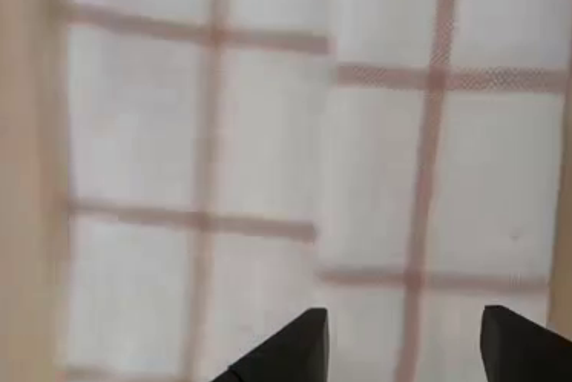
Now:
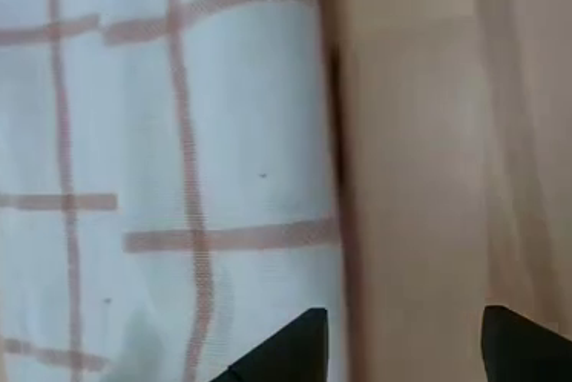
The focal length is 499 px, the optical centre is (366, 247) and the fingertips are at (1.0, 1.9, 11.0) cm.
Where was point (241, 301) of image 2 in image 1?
[447, 340]
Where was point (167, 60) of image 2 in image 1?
[420, 114]
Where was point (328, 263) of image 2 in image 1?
[543, 311]
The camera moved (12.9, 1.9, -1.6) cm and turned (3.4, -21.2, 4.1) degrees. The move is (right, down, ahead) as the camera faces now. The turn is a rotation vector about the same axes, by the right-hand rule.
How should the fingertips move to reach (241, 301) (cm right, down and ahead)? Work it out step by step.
Match in image 1: (447, 340)
Lens distortion: small
With the camera's turn undone = (447, 340) rotated by (-3.4, 21.2, -4.1) degrees = (671, 373)
Shift in x = 671 - 241 = 430 px
Pixels from centre = 671 - 366 = 305 px
Depth = (focal length * move right - pixels from centre * move ahead) / shift = (499 * 12.9 - 305 * (-1.6)) / 430 = (6437.1 - (-488)) / 430 = 6925.1 / 430 = 16.1 cm
Right of the camera = (x - centre x) * depth / focal length = (241 - 366) * 16.1 / 499 = -4.0 cm
Down from the camera = (y - centre y) * depth / focal length = (301 - 247) * 16.1 / 499 = 1.7 cm
From the fingertips = (right, down, depth) - fingertips = (-4.0, 1.7, 16.1) - (1.0, 1.9, 11.0) = (-5.0, -0.2, 5.1) cm
Would closing now pinch that exact spot? no
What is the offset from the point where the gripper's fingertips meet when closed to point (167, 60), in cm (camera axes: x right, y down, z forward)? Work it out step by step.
Match in image 1: (420, 114)
Lens distortion: small
With the camera's turn undone = (420, 114) rotated by (-3.4, 21.2, -4.1) degrees = (612, 121)
Shift in x = 612 - 167 = 445 px
Pixels from centre = 612 - 366 = 246 px
Depth = (focal length * move right - pixels from centre * move ahead) / shift = (499 * 12.9 - 246 * (-1.6)) / 445 = (6437.1 - (-393.6)) / 445 = 6830.7 / 445 = 15.3 cm
Right of the camera = (x - centre x) * depth / focal length = (167 - 366) * 15.3 / 499 = -6.1 cm
Down from the camera = (y - centre y) * depth / focal length = (60 - 247) * 15.3 / 499 = -5.7 cm
From the fingertips = (right, down, depth) - fingertips = (-6.1, -5.7, 15.3) - (1.0, 1.9, 11.0) = (-7.1, -7.6, 4.3) cm
Would closing now pinch that exact spot? no
